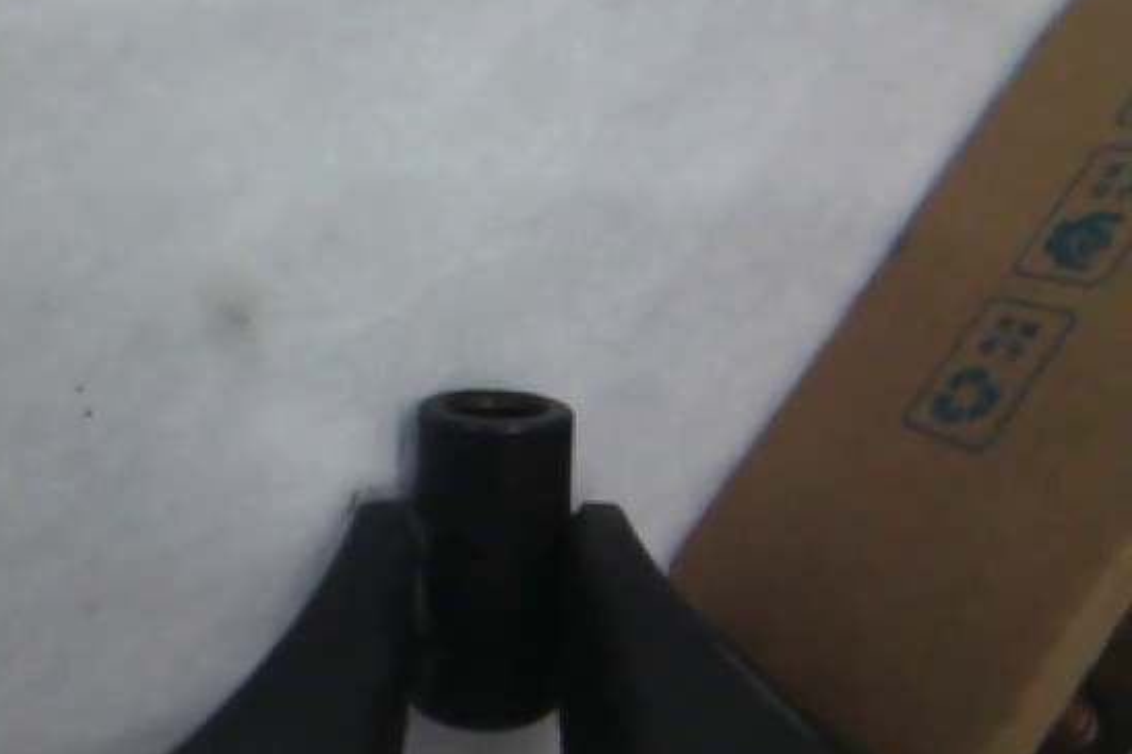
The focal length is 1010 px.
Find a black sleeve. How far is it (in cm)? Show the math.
Pixel: (494, 552)
Edge pixels: (474, 727), (495, 389)
Size in the image = √((495 - 474)² + (727 - 389)²) = 339 px
Real size ≈ 3.6 cm
Distance from the camera = focal length · real size / size in the image = 1010 · 3.6 / 339 = 10.7 cm
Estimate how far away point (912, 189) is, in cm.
13.6
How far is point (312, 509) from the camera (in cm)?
11.9
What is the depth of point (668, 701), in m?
0.072
